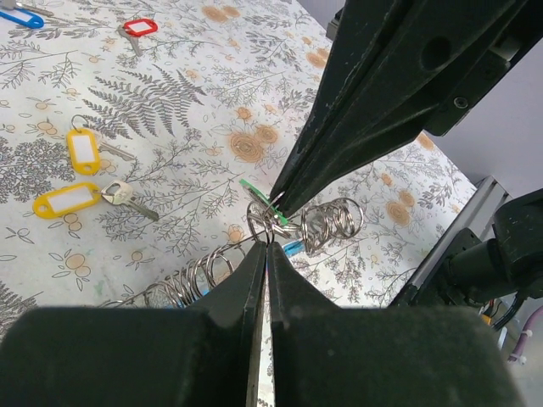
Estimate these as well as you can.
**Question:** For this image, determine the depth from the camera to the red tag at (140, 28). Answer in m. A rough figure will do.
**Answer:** 0.41

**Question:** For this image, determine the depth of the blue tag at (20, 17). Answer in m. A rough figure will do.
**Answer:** 0.34

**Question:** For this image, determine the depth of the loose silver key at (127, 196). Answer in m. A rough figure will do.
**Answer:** 0.29

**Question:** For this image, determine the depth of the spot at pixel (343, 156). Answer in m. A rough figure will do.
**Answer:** 0.13

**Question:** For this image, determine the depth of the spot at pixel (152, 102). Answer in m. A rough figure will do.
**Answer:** 0.36

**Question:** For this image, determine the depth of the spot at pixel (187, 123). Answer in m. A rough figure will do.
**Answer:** 0.36

